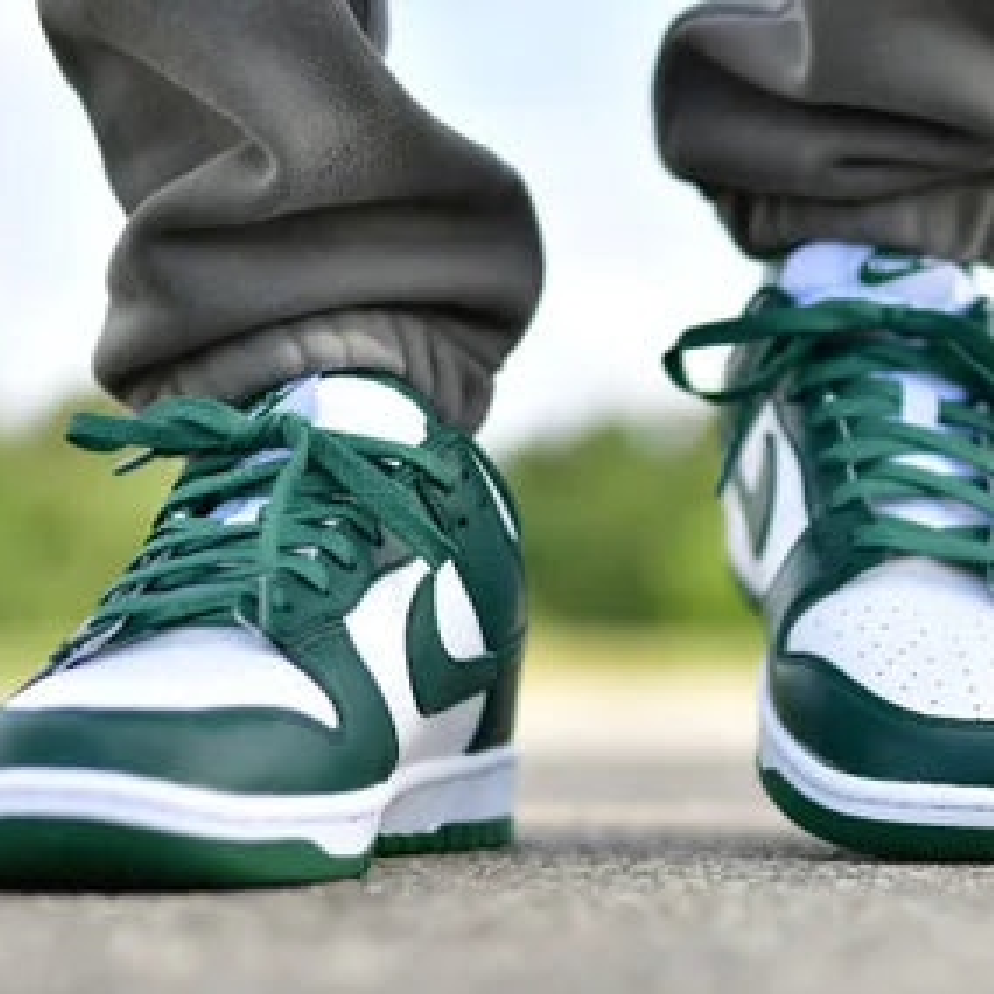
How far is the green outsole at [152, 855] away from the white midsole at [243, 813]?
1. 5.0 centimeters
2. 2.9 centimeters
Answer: 2. 2.9 centimeters
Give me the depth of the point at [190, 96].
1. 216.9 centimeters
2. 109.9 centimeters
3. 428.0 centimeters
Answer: 2. 109.9 centimeters
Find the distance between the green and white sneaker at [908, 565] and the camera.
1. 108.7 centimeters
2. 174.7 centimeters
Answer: 1. 108.7 centimeters
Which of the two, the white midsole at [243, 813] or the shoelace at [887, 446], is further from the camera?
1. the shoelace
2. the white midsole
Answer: 1. the shoelace
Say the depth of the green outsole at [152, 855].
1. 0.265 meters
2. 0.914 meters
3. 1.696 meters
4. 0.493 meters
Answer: 2. 0.914 meters
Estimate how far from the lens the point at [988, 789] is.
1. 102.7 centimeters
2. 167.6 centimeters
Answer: 1. 102.7 centimeters
